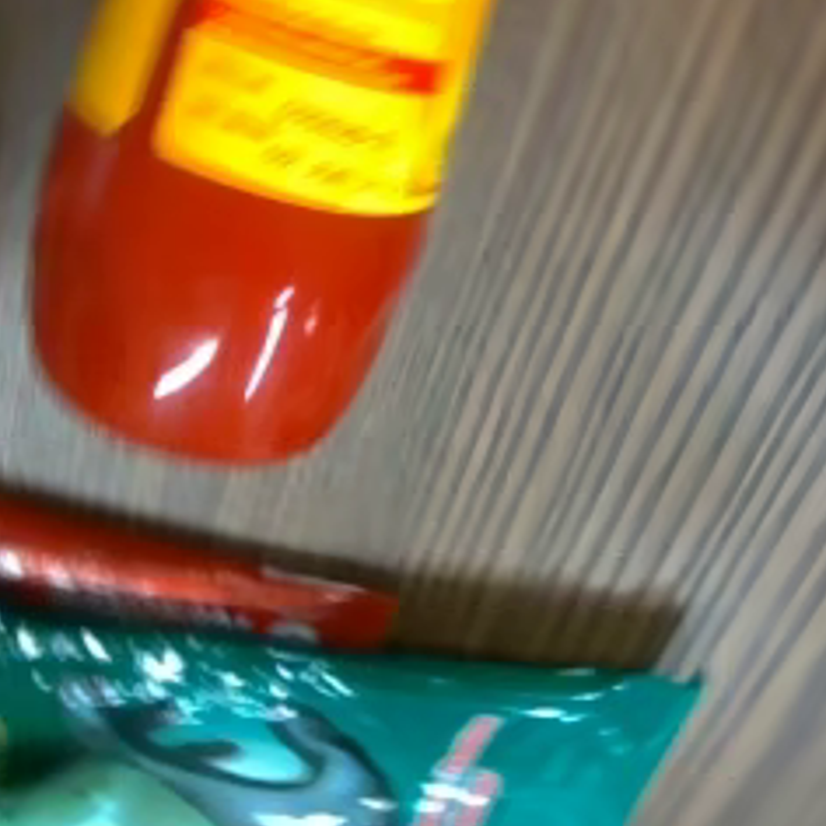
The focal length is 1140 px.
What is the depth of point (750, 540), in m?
0.297
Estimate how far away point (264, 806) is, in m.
0.304
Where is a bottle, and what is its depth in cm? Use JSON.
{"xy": [243, 180], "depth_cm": 15.3}
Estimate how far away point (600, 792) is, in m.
0.310
